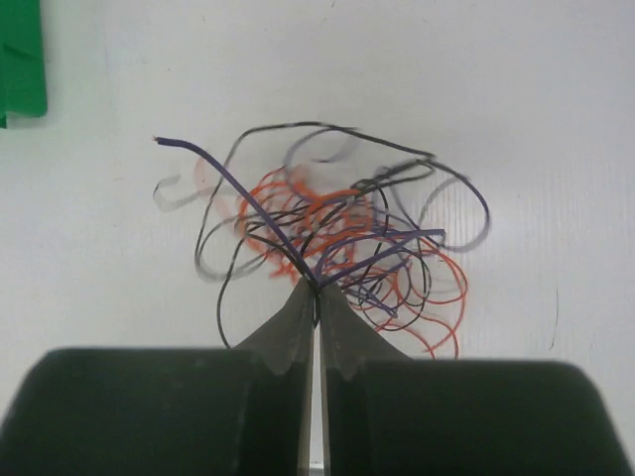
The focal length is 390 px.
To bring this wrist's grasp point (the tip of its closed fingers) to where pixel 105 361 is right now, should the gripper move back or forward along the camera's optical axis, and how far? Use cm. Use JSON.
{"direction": "back", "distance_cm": 11.5}

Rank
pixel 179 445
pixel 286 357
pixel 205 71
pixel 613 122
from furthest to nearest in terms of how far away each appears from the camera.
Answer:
1. pixel 205 71
2. pixel 613 122
3. pixel 286 357
4. pixel 179 445

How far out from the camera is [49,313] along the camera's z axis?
386 mm

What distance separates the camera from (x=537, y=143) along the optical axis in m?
0.318

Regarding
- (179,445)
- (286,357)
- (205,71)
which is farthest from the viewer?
(205,71)

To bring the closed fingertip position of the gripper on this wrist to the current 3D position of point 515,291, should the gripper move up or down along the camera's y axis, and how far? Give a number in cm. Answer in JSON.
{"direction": "down", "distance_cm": 2.6}

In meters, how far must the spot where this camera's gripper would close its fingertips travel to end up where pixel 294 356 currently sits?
0.074

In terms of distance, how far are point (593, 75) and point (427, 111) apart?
133 mm

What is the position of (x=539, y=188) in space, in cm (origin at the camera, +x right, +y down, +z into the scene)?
(17.9, -4.1, 31.9)

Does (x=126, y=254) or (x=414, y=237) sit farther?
(x=126, y=254)

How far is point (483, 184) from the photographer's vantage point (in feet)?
1.065

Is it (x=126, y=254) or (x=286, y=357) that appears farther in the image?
(x=126, y=254)

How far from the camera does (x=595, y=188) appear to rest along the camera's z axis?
313 millimetres

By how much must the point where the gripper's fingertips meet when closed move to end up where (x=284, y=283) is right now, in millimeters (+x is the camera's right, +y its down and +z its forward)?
(-32, 22, 199)

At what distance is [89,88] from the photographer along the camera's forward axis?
1.219ft

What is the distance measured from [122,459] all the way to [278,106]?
13.62 inches

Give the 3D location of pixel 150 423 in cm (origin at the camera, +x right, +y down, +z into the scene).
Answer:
(-1.4, 1.5, 3.1)

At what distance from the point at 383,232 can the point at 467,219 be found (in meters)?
0.071

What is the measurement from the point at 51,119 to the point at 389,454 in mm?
463

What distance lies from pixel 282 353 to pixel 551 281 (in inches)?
12.30

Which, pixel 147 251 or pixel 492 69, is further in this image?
pixel 147 251

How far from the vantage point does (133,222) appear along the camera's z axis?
0.369m

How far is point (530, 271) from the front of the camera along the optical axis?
320 mm

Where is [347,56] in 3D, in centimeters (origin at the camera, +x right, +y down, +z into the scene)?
(2.3, -15.9, 33.7)

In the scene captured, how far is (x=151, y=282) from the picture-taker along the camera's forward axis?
1.205 ft

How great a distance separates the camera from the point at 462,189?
0.327m

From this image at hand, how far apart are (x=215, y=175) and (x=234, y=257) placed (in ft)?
0.255
